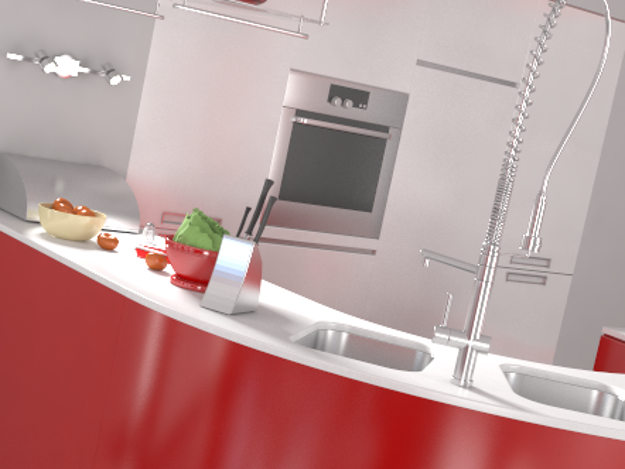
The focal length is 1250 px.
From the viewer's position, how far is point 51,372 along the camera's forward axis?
334 cm

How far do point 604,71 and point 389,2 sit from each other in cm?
130

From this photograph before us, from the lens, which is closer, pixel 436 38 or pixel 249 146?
pixel 249 146

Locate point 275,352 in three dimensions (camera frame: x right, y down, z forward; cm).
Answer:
(-8, 26, 274)

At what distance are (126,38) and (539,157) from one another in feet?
6.93

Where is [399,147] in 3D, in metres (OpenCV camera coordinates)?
(0.35, -0.35, 5.07)

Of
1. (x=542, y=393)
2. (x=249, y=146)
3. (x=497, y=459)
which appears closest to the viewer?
(x=497, y=459)

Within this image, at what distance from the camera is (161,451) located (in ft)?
9.56

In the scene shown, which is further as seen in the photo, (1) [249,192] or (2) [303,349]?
(1) [249,192]

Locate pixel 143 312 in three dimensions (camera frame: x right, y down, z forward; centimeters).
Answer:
(-41, 19, 299)

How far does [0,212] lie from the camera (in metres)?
3.93

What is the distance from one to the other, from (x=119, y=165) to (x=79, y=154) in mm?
159

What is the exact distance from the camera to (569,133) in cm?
277

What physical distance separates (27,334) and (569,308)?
312cm

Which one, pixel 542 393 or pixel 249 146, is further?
pixel 249 146

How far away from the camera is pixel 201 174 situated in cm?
454

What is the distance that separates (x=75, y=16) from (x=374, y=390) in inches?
79.7

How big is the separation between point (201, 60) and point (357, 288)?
1208 mm

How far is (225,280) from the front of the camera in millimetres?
3024

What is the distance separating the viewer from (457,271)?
5.40 m

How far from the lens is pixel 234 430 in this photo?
2.79m

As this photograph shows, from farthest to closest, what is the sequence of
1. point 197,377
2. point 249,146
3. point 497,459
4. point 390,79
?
1. point 390,79
2. point 249,146
3. point 197,377
4. point 497,459

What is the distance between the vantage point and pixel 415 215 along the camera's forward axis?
5193mm
